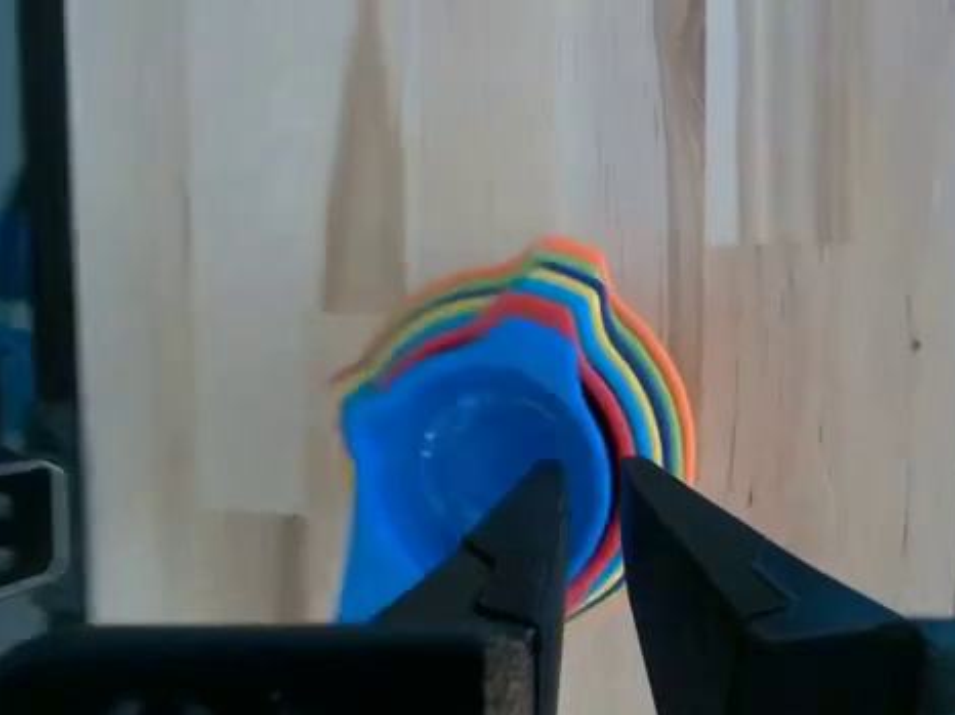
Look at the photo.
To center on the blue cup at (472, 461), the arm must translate left.
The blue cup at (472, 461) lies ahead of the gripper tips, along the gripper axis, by 1.2 in.
